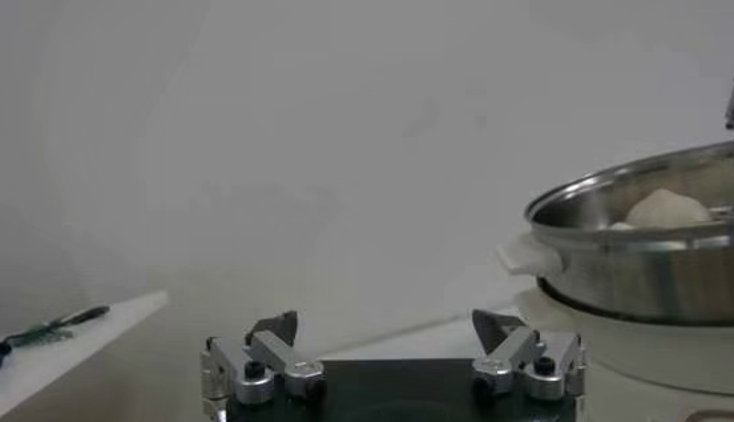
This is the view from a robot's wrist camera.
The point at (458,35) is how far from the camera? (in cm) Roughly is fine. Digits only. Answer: 71
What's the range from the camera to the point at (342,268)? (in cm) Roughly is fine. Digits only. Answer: 79
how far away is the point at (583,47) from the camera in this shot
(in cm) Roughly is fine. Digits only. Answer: 70
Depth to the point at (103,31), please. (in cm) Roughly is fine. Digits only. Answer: 76
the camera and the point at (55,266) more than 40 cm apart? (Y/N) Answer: Y
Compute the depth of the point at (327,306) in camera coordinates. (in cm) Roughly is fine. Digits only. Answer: 80
